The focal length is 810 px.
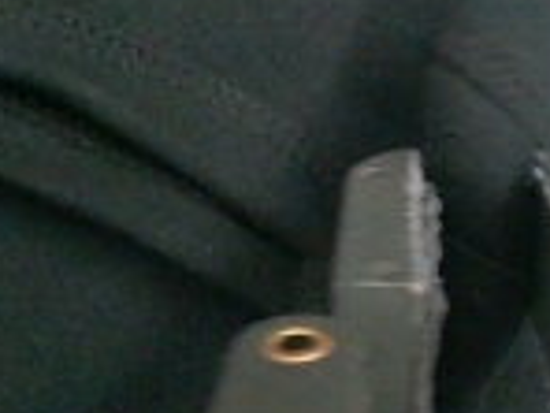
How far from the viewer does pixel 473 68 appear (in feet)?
0.38

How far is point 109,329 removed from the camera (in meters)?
0.10

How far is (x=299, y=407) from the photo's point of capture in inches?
2.50

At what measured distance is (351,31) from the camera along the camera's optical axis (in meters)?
0.13

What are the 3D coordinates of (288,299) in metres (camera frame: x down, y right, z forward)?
(0.012, 0.002, 0.102)

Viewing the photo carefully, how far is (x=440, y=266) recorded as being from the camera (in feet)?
0.34

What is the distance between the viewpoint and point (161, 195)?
103 millimetres

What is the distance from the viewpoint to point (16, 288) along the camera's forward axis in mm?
99

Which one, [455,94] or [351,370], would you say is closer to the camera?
[351,370]

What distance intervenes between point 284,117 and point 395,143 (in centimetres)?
1.8

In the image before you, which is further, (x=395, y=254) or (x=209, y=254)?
(x=209, y=254)

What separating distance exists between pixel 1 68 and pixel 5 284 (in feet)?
0.09

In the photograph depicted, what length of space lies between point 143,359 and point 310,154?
0.04m

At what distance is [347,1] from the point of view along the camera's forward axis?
5.12 inches

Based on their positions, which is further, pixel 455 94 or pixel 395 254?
pixel 455 94

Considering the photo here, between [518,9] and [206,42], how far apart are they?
5.0 cm

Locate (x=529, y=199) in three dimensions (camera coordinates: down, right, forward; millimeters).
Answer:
(-1, 34, 104)

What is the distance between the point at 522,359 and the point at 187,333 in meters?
0.04

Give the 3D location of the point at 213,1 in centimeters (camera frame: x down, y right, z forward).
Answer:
(-3.1, -0.9, 12.2)

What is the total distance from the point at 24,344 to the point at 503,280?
58mm

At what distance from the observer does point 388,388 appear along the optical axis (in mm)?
77
